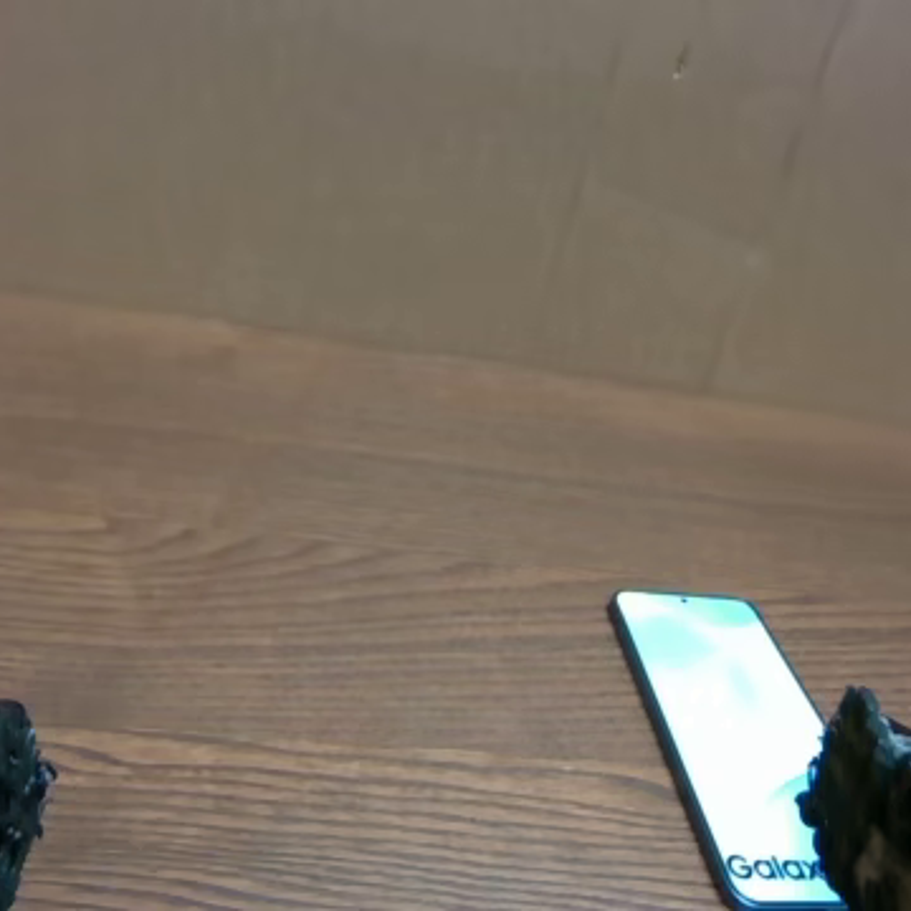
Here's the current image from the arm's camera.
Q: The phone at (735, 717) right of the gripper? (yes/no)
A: Yes
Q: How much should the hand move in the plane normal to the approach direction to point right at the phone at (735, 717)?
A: 121mm to the right, then 173mm down
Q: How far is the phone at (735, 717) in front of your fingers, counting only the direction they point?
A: Roughly 186mm
